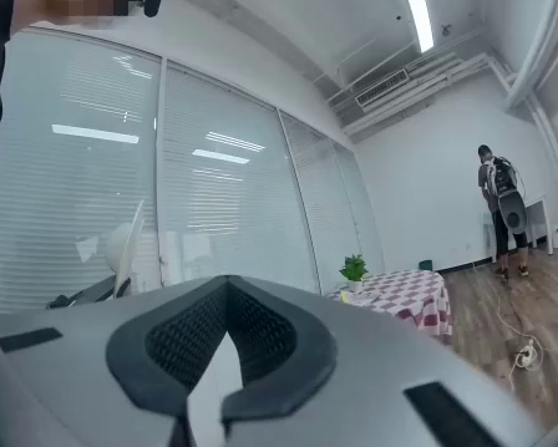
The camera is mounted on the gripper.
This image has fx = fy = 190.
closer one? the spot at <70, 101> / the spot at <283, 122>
the spot at <70, 101>
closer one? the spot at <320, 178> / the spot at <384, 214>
the spot at <320, 178>
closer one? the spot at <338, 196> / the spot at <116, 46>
the spot at <116, 46>
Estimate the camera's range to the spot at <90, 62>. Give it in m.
0.43 metres
